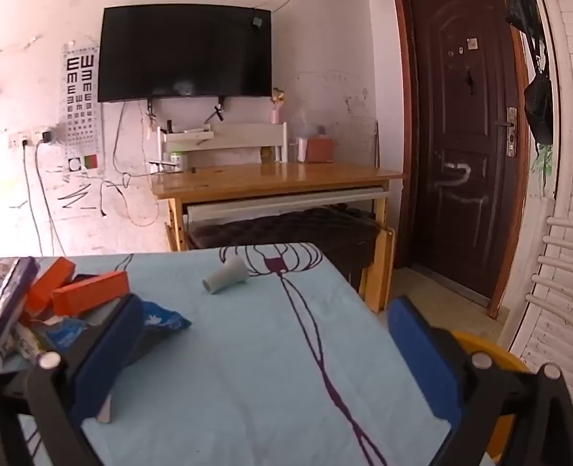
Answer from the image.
does the spot at pixel x=352, y=313 sit further than 0.22 m away from the lens
a: No
b: Yes
b
does the spot at pixel x=246, y=166 sit further than 4 m away from the lens
a: Yes
b: No
b
does the spot at pixel x=518, y=253 sit further than 0.6 m away from the lens
a: Yes
b: No
a
